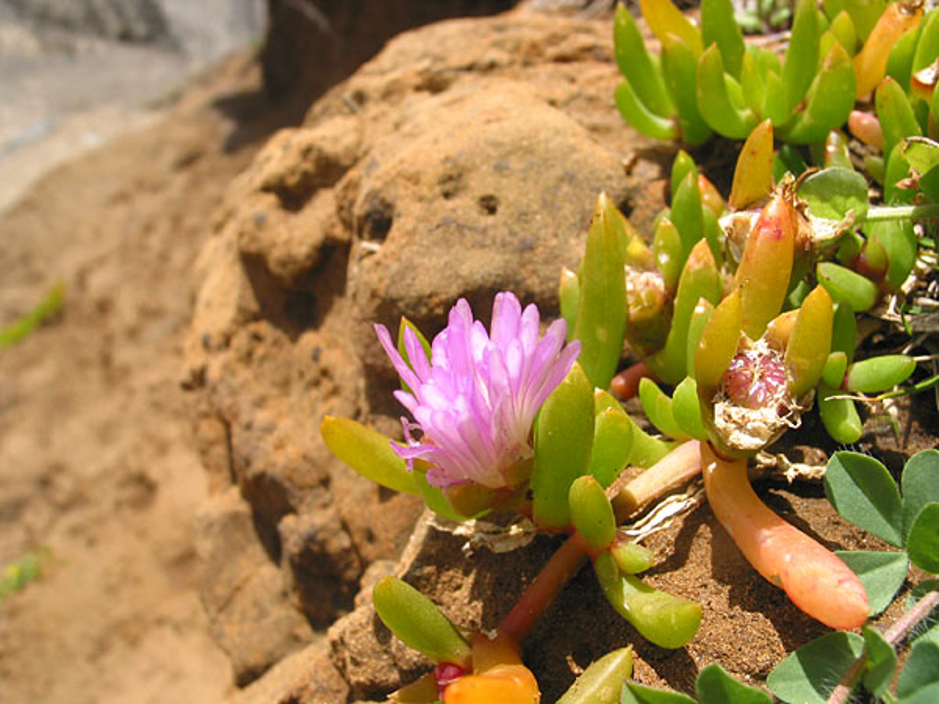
The picture puts the dried flower bud at pixel (755, 399) at a depth of 16.0 cm.
The camera is separated from the plant stem at pixel (578, 546) by 17.1 cm.
From the camera's viewpoint, the closer of the spot at (490, 229) and the spot at (548, 369) is the spot at (548, 369).
The spot at (578, 83) sits deeper in the scene than the pink flower at pixel (479, 391), by 9.7 cm.
The distance between the lens and the sunlit leaf at pixel (866, 495) is 15.6 cm.
The Euclidean distance from the sunlit leaf at pixel (866, 495) to the dried flower bud at pixel (755, 399) measures 1.8 cm.
As the crow flies, the pink flower at pixel (479, 391) to the plant stem at pixel (578, 546) is 2.9 cm.
The camera is separated from the spot at (872, 420) by 18.0 cm.
